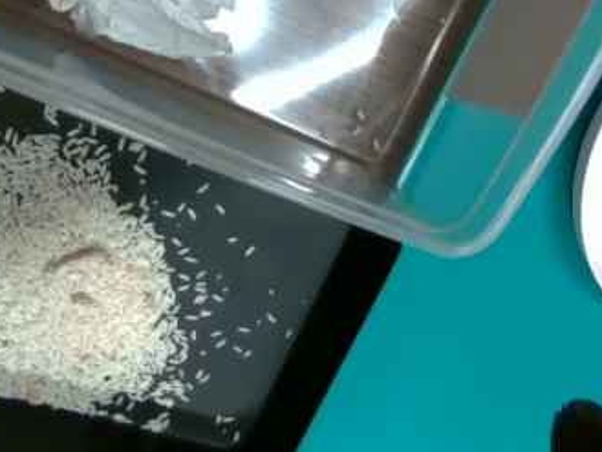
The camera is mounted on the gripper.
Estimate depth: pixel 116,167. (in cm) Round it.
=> 28 cm
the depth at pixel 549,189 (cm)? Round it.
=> 33 cm
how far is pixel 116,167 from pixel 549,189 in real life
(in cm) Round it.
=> 23 cm
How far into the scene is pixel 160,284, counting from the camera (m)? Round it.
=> 0.30 m
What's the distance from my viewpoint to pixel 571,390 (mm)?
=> 385 mm
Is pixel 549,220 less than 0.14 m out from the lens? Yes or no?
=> no
